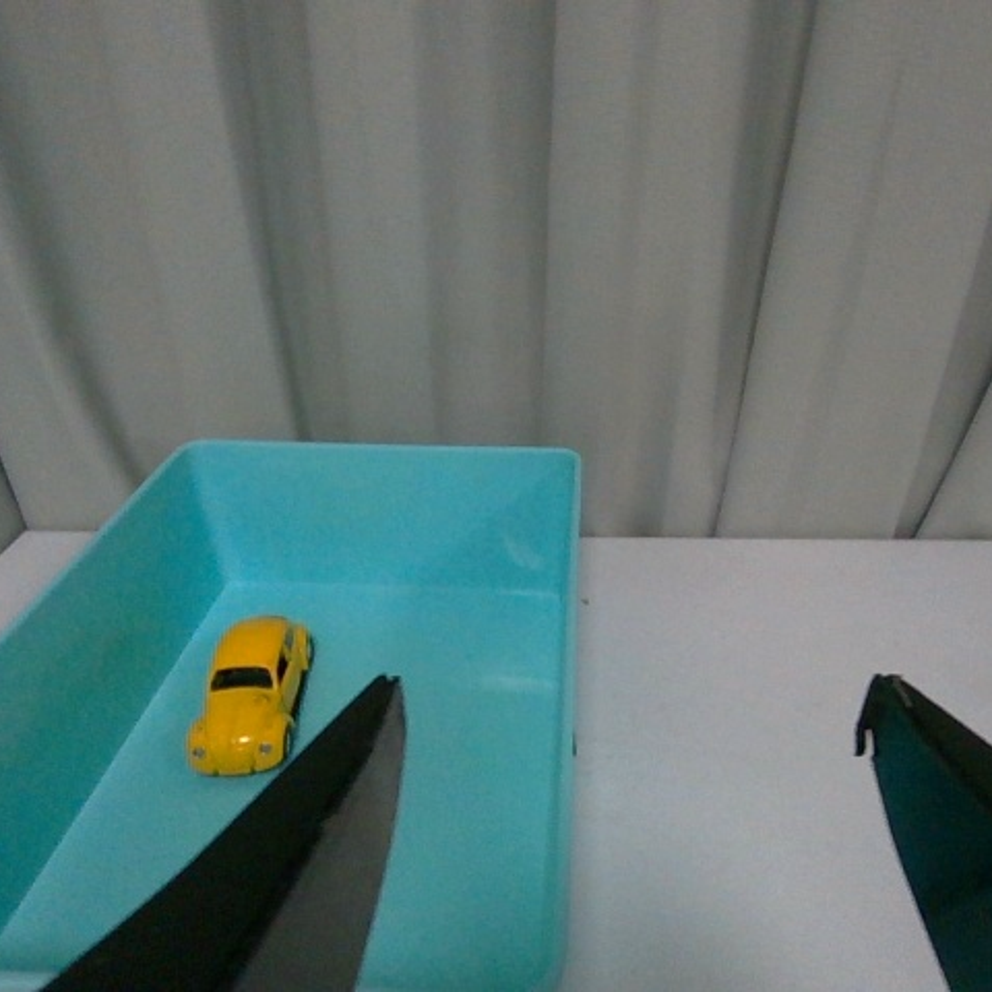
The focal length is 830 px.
Query: How far in the gripper's pointing direction does the beetle seen at [253, 697] lie beyond the fingertips?
Result: 22.5 cm
Query: What is the fingertip distance to the teal tray seen at [509, 490]?
Result: 39.5 cm
Query: distance left right from fingers to the beetle seen at [253, 697]?
Result: Left 15.2 cm
Query: As the gripper's camera sees it, which way, up or down, to aim at the beetle seen at [253, 697]?
Result: Down
